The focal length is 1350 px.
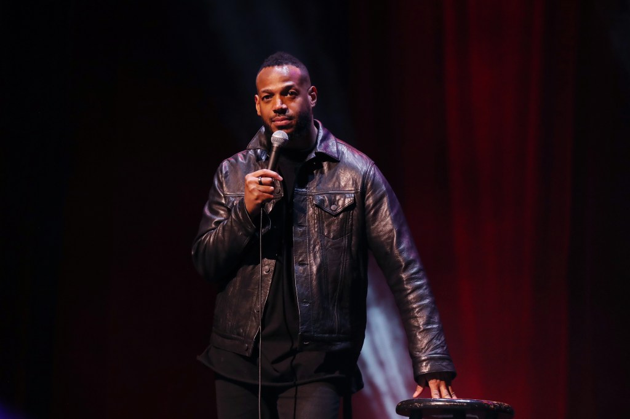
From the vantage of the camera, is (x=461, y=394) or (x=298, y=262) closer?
(x=298, y=262)

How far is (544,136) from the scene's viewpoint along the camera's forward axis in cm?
642

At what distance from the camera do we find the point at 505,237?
21.3 ft

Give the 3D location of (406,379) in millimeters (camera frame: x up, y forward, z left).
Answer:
(-853, 6777, -461)

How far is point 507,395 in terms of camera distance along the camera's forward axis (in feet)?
20.8

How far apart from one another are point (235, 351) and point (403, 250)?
0.69m

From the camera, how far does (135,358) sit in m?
6.87

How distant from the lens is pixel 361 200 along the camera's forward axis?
15.4 ft

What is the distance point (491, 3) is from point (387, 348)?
5.91ft

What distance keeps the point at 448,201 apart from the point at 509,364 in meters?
0.89

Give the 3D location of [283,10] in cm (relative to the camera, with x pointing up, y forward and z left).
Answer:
(108, 733, 17)

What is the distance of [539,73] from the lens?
645 cm

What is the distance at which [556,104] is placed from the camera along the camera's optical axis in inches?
251

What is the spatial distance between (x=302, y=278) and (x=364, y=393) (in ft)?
8.52

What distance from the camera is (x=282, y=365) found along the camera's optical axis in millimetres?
4234

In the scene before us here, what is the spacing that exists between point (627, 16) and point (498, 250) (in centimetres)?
126

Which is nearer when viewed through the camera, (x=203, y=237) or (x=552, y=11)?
(x=203, y=237)

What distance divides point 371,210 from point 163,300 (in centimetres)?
253

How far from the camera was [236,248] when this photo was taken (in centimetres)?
429

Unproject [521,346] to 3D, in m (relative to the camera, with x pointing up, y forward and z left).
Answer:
(-0.64, 6.33, -0.97)
